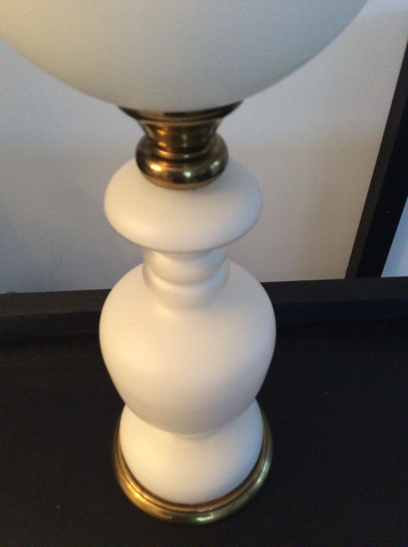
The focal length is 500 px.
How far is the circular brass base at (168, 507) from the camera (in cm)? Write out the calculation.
Opposite edges: (113, 463), (271, 463)
Physical size ≈ 17.6 cm
Size in the image = 271 - 113 = 158 px
Depth = focal length · physical size / size in the image = 500 · 17.6 / 158 = 55.7 cm
